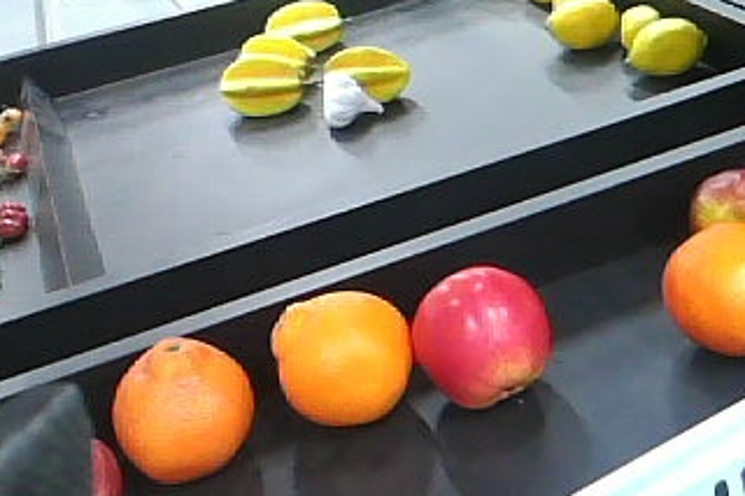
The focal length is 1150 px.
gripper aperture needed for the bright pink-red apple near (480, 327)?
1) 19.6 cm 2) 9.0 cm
2
